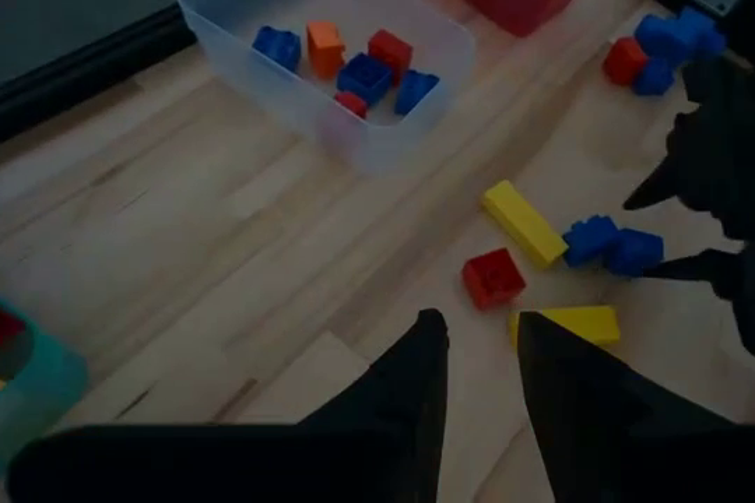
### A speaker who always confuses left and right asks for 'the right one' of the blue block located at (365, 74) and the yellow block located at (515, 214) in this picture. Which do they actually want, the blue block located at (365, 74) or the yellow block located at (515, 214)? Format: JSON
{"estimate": "the blue block"}

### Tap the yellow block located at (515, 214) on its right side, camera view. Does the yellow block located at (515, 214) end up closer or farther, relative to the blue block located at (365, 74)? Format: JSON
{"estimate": "closer"}

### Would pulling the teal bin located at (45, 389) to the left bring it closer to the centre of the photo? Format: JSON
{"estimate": "no"}

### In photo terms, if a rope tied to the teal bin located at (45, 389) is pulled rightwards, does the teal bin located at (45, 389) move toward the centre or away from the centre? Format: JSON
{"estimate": "toward the centre"}

